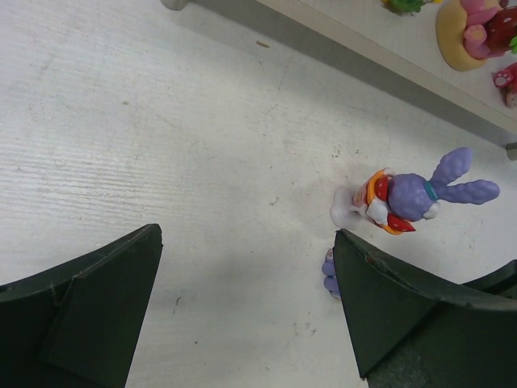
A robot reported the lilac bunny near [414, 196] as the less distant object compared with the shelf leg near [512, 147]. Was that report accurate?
yes
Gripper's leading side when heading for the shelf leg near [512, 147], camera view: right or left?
right
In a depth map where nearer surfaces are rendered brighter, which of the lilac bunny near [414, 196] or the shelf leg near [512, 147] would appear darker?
the shelf leg
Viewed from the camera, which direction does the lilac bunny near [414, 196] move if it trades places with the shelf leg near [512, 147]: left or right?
right
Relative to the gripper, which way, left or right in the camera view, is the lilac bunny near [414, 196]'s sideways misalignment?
right
